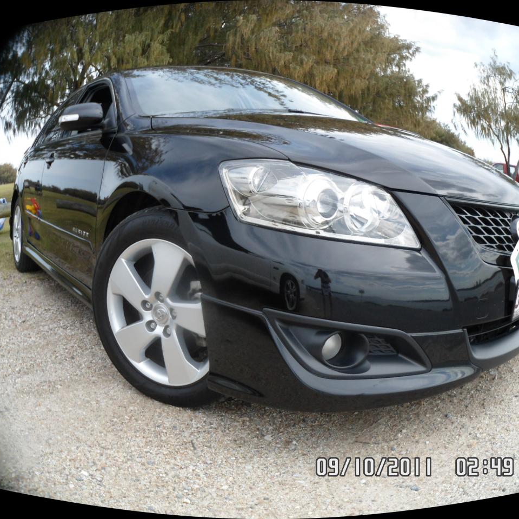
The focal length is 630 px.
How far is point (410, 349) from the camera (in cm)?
194.8
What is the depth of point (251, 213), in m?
1.983
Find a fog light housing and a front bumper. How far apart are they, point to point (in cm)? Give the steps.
Fog light housing: pixel (345, 350), depth ≈ 197.2 cm
Front bumper: pixel (352, 304), depth ≈ 189.3 cm
Offset across the image ≈ 15.0 cm
Depth offset = 197.2 − 189.3 = 7.9 cm
Distance = √(offset across the image² + depth offset²) = √(15.0² + 7.9²) = 17.0 cm
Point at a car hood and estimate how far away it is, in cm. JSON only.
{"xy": [364, 152], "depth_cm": 209.2}
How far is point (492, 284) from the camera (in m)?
2.025
